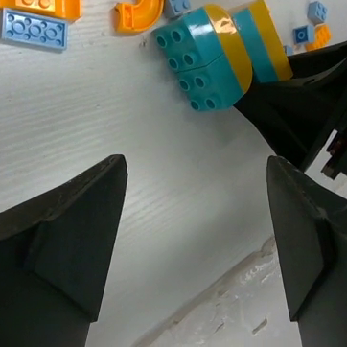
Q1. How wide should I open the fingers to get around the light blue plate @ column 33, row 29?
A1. That'd be about 17 millimetres.

